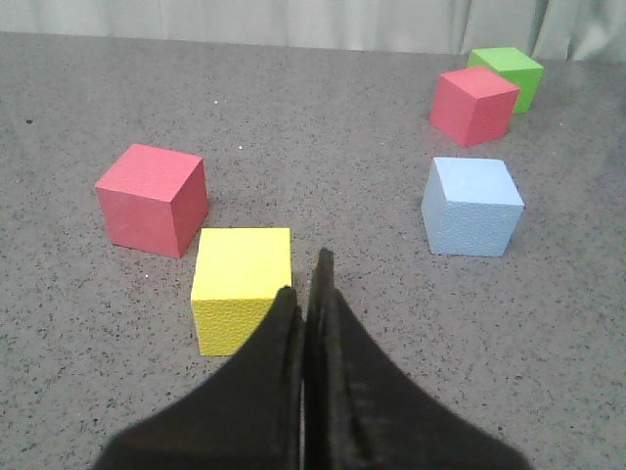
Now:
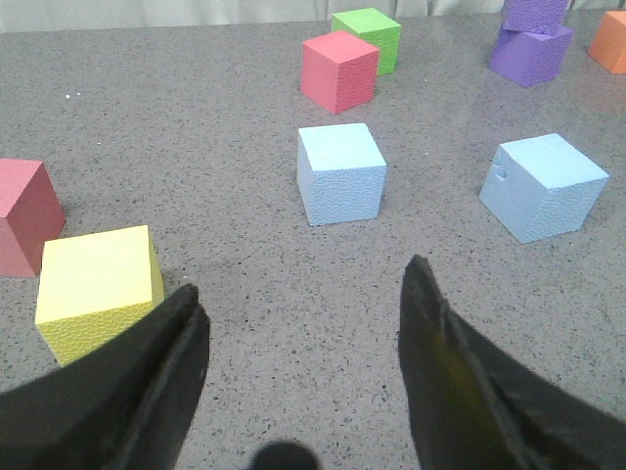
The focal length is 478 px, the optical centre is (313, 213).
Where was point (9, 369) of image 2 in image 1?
[151, 336]
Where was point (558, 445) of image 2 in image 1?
on the gripper
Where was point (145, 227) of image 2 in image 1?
[287, 230]
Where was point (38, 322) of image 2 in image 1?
[193, 299]
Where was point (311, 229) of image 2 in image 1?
[432, 257]
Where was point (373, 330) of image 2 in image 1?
[491, 369]
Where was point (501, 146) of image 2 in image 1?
out of view
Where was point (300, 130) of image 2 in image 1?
[435, 159]
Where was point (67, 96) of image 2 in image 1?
[216, 102]
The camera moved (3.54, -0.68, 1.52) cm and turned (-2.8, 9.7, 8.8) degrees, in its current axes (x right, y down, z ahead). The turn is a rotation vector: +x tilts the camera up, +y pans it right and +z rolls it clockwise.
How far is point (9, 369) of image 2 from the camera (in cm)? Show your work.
Same point in image 1: (151, 336)
Lens distortion: small
Corrected for the turn = (151, 336) rotated by (2.8, -9.7, -8.8) degrees = (78, 350)
Shift in x = 78 - 9 = 69 px
Pixels from centre = 78 - 313 = -235 px
Depth = (focal length * move right - pixels from centre * move ahead) / shift = (478 * 3.54 - (-235) * 1.52) / 69 = (1692.12 - (-357.2)) / 69 = 2049.32 / 69 = 29.7 cm
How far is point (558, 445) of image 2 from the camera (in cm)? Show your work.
Same point in image 1: it moves with the camera, so can't triangulate
Depth by eye ~ 6.3 cm
